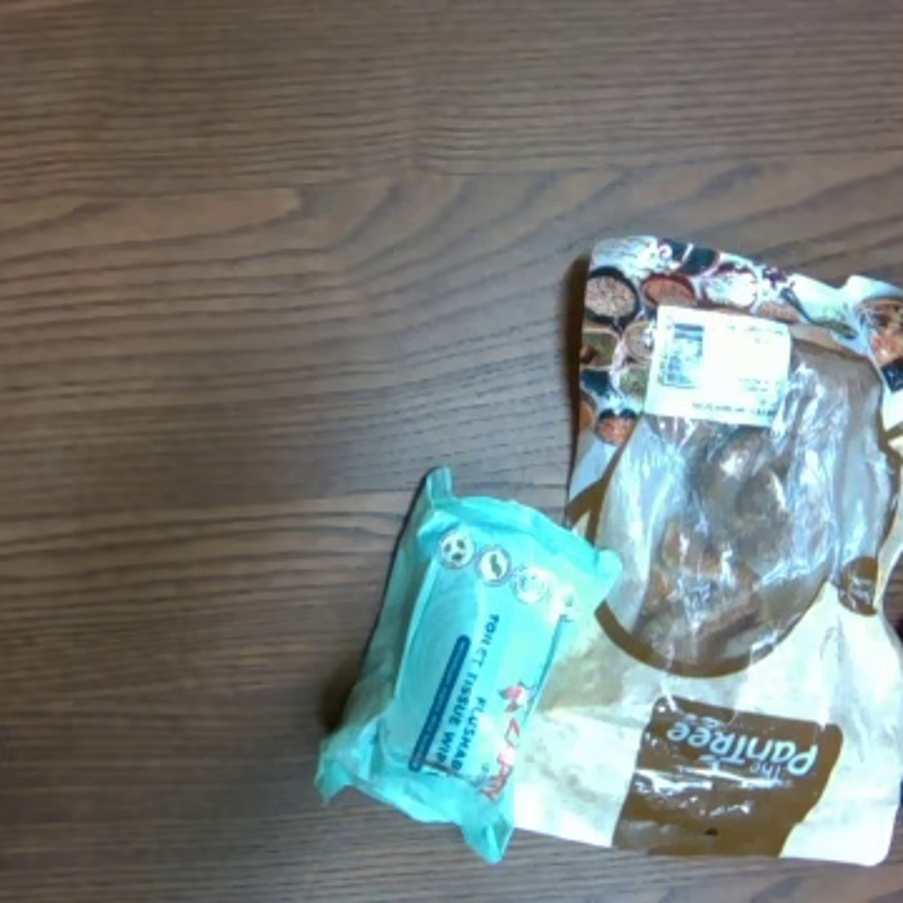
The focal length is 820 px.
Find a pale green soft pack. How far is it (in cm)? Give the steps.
Location: (502, 580)
Endpoints: (404, 810), (528, 509)
Apparent span = √((528 − 404)² + (810 − 509)²) = 326 px
Real span ≈ 11.7 cm
Depth = focal length × real span ÷ apparent span = 820 × 11.7 ÷ 326 = 29.4 cm
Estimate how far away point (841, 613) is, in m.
0.295
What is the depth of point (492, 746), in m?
0.281
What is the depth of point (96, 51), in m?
0.322
